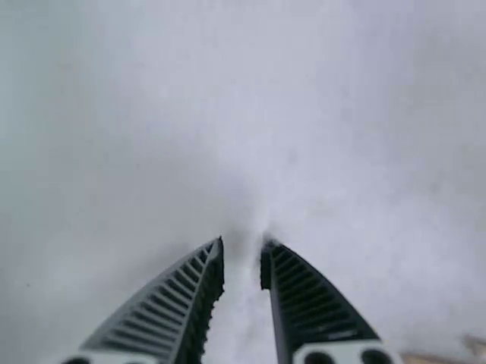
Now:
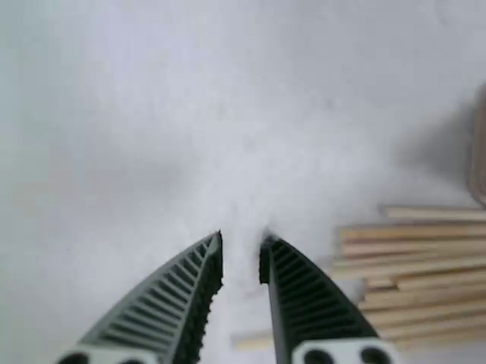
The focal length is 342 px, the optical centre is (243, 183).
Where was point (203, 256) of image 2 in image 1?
on the gripper
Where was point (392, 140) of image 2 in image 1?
out of view
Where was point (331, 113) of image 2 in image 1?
[441, 200]
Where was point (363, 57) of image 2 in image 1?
out of view
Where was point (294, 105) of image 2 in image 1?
[396, 175]
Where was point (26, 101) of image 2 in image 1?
[26, 60]
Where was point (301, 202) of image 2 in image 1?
[367, 304]
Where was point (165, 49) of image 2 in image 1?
[245, 49]
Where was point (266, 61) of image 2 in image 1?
[377, 106]
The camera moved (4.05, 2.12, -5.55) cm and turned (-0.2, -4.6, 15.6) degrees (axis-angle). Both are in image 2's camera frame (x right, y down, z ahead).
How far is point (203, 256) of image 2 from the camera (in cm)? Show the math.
Same point in image 1: it moves with the camera, so can't triangulate
Depth by eye: about 12.3 cm
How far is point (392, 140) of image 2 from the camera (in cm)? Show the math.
Same point in image 1: out of view, so can't triangulate
Depth by eye: about 18.3 cm
